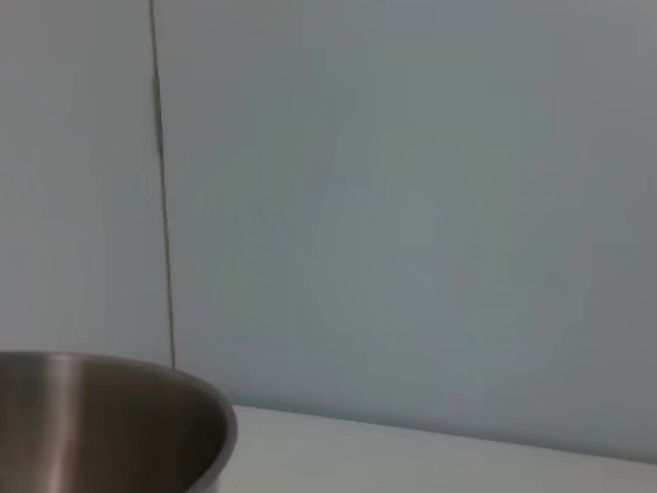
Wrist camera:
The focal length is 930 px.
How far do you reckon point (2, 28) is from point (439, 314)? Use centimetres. 36.8 centimetres.
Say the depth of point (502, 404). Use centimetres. 51.7 centimetres.
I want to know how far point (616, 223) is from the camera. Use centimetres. 46.5 centimetres.
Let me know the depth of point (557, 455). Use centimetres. 48.8 centimetres.
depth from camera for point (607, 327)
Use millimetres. 477 millimetres.
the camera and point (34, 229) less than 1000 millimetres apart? Yes.
